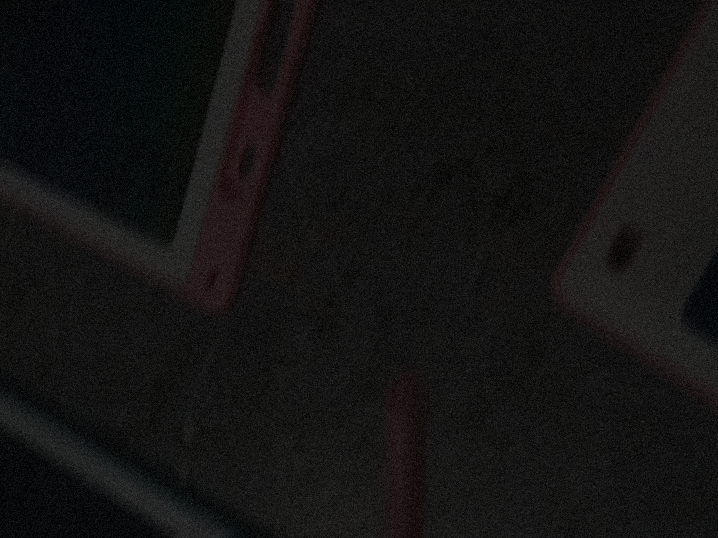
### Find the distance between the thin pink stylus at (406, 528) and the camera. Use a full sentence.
The distance between the lens and the thin pink stylus at (406, 528) is 8.8 cm.

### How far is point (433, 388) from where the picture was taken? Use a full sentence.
The depth of point (433, 388) is 19.6 cm.

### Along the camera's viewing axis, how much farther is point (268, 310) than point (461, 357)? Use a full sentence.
Relative to the camera, point (268, 310) is deeper than point (461, 357) by 3.0 cm.

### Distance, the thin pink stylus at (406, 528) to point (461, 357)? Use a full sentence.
From the thin pink stylus at (406, 528) to point (461, 357) it is 10.7 cm.

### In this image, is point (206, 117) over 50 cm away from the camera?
no

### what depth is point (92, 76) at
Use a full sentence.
In camera coordinates, point (92, 76) has a depth of 24.9 cm.

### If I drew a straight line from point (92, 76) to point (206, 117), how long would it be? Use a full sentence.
The distance from point (92, 76) to point (206, 117) is 4.9 cm.

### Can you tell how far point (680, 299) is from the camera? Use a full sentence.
From the look of it, point (680, 299) is 16.1 cm from the camera.

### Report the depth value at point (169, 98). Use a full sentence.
Point (169, 98) is at a depth of 23.3 cm.

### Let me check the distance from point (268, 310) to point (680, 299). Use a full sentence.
Measured point to point, point (268, 310) and point (680, 299) are 11.8 cm apart.

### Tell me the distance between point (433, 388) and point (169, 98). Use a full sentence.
The distance from point (433, 388) to point (169, 98) is 11.8 cm.

